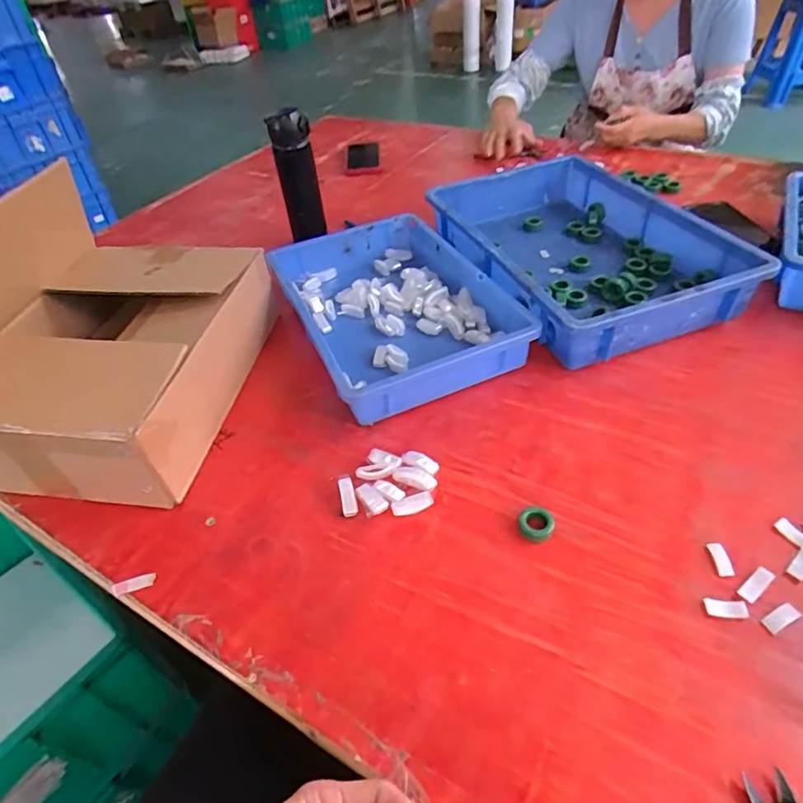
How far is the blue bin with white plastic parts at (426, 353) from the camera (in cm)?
72.0
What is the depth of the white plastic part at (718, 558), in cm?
44.9
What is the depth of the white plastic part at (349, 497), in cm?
52.0
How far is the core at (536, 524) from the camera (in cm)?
48.3
